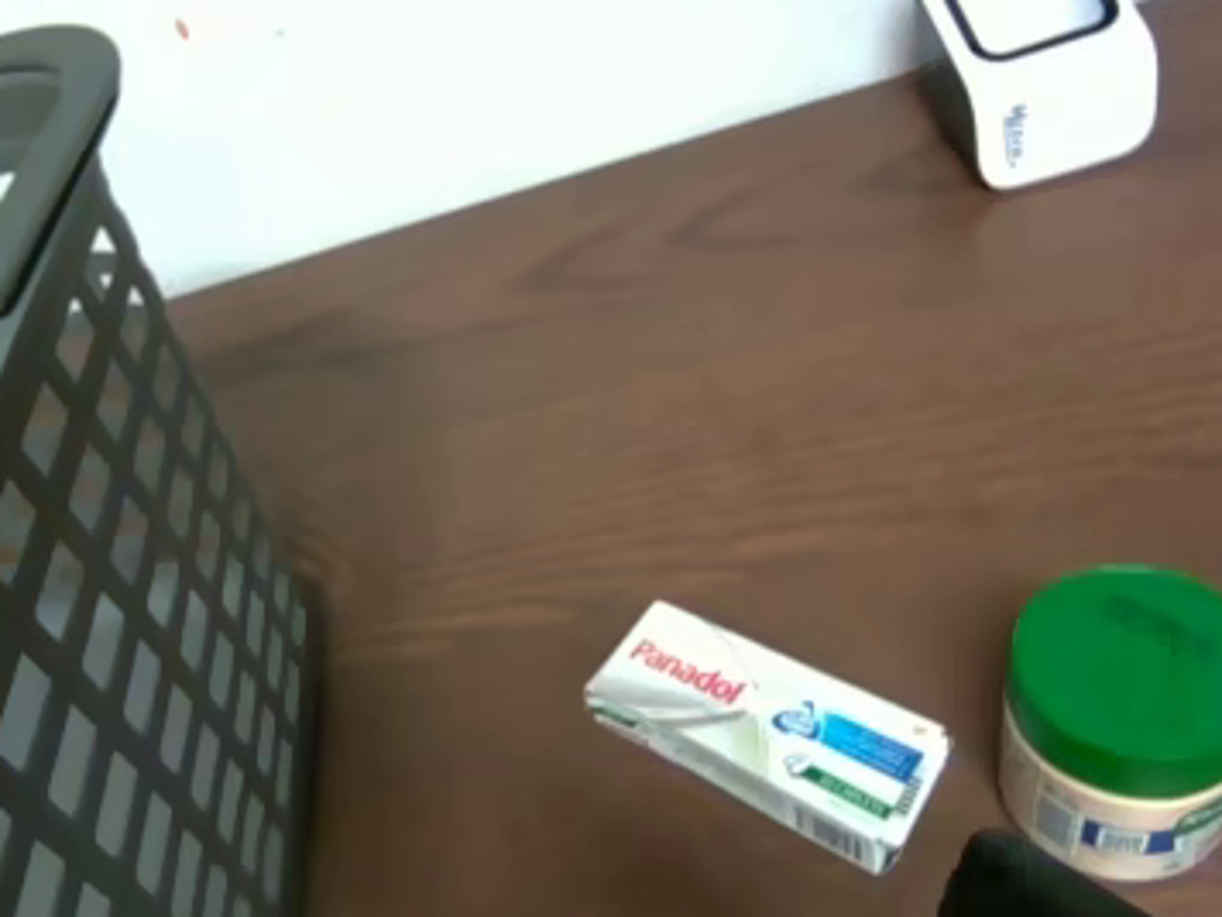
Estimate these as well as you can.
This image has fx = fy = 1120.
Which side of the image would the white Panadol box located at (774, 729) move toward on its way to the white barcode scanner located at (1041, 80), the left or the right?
right
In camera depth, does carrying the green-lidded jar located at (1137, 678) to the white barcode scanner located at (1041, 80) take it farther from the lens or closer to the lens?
farther
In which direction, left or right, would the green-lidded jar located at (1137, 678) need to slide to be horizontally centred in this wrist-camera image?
left
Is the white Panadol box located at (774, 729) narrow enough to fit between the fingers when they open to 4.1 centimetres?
No.
